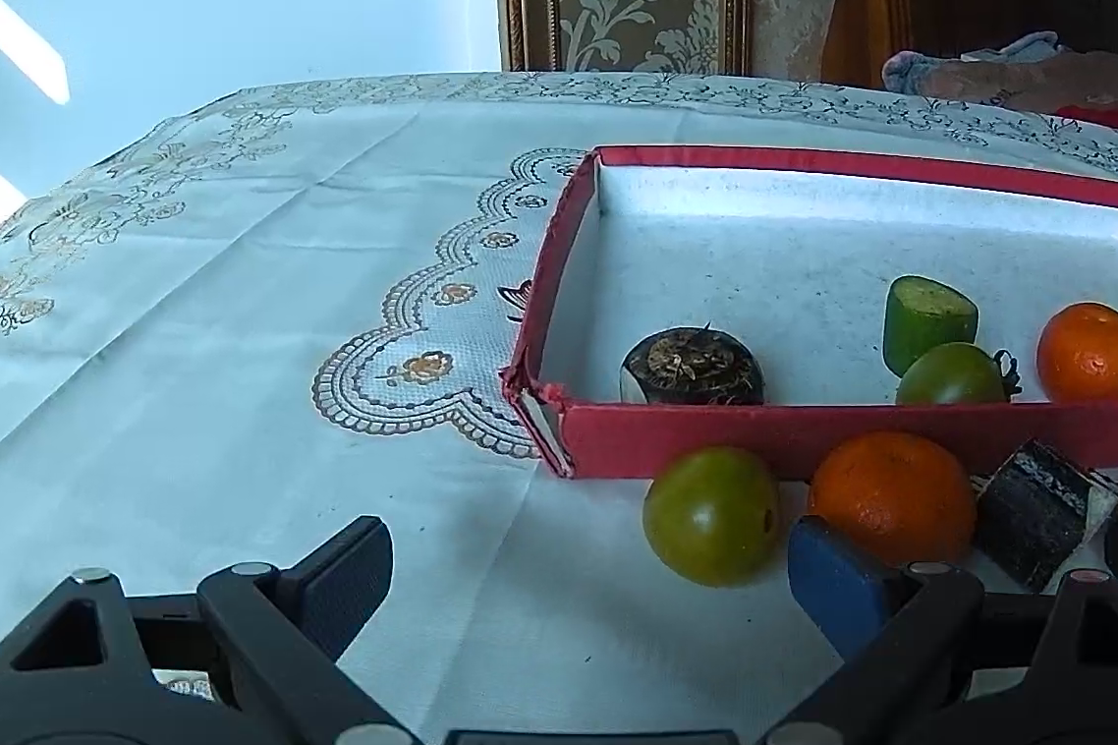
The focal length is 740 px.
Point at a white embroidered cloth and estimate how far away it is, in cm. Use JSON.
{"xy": [247, 337], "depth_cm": 27.5}
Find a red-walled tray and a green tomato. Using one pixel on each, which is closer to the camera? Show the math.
Red-walled tray: at (645, 200), depth ≈ 35.1 cm
Green tomato: at (710, 514), depth ≈ 16.3 cm
Comparison: 16.3 < 35.1
Closer: green tomato
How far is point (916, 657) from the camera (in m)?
0.073
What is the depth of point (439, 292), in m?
0.301
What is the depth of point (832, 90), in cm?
59.7
